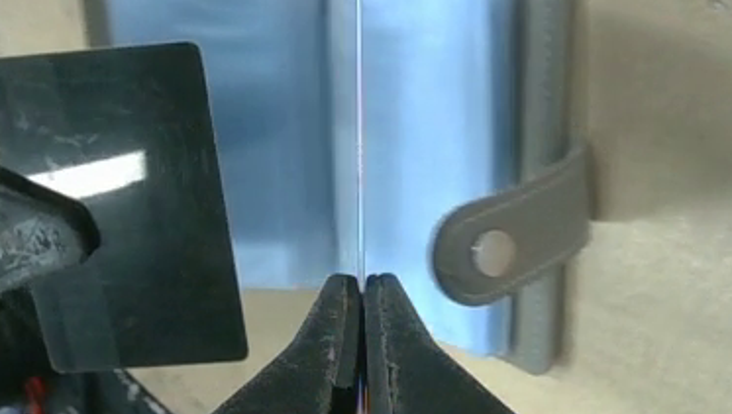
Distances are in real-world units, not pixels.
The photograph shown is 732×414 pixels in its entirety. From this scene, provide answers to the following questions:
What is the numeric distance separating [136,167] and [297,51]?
0.062m

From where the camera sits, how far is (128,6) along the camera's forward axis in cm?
24.3

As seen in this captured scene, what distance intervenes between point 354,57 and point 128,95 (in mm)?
64

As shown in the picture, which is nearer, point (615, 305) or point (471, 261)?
point (471, 261)

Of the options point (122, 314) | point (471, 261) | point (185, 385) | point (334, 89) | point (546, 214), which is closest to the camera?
point (471, 261)

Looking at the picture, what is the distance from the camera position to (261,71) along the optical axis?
0.244 metres

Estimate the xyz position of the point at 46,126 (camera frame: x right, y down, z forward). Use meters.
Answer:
(-0.076, -0.019, 0.202)

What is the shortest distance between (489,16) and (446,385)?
0.122 metres

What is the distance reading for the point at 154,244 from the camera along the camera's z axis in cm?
21.1

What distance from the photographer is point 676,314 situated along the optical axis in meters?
0.186

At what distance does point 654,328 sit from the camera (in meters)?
0.191

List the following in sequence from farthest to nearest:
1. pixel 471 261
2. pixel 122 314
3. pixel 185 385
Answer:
1. pixel 185 385
2. pixel 122 314
3. pixel 471 261

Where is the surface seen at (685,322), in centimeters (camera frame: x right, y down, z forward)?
(7.0, 2.5, 18.5)

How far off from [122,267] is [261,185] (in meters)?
0.055

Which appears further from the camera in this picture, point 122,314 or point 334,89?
point 334,89

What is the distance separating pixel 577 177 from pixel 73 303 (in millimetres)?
129

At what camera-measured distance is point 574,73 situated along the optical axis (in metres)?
0.191

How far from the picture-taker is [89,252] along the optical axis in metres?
0.208

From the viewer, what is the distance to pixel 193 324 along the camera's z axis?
218mm

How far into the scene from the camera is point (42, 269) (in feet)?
0.683

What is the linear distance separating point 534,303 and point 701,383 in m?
0.042

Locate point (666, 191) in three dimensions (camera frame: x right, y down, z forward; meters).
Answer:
(0.064, -0.003, 0.181)
